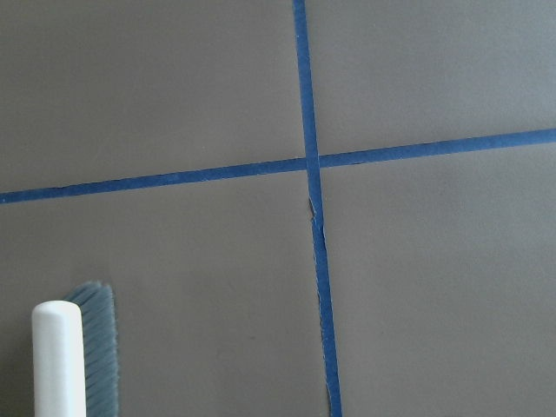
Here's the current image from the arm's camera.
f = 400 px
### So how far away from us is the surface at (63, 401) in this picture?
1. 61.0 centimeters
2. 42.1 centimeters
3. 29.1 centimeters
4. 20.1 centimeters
3. 29.1 centimeters

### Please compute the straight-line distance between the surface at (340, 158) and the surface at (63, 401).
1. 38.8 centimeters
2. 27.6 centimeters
2. 27.6 centimeters

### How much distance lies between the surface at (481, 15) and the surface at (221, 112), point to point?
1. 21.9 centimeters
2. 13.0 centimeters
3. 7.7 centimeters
1. 21.9 centimeters

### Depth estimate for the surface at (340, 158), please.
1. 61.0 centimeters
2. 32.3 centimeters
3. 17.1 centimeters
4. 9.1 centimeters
2. 32.3 centimeters

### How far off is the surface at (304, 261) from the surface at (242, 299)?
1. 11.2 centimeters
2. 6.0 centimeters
2. 6.0 centimeters

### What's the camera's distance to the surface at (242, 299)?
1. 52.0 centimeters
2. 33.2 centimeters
2. 33.2 centimeters

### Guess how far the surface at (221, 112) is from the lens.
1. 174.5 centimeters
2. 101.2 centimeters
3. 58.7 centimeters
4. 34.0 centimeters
4. 34.0 centimeters

